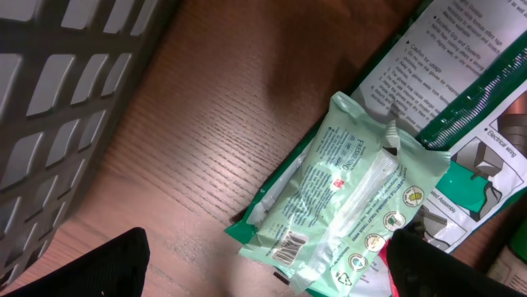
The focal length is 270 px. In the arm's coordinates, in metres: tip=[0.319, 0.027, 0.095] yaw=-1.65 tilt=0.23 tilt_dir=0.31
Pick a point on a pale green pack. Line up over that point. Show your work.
Pale green pack: at (368, 174)
Spot straight below the gripper: (277, 159)
Gap right in the image ≈ 0.056 m
Gap up in the image ≈ 0.003 m
Image right, in the arm's axes = (cos(yaw), sin(yaw)) = (cos(-1.65), sin(-1.65)) = (-0.079, -0.997)
Image up, in the arm's axes = (-sin(yaw), cos(yaw)) = (0.997, -0.079)
Move = gap right × image right + gap up × image up = 0.056 × (-0.079, -0.997) + 0.003 × (0.997, -0.079) = (-0.001, -0.056) m
Goal = tip + move = (0.319, 0.027) + (-0.001, -0.056) = (0.318, -0.029) m
Distance to move = √((-0.001)² + (-0.056)²) = 0.056 m
Lined up before the move (within 0.02 m)? 0.056 ≥ 0.02, so no
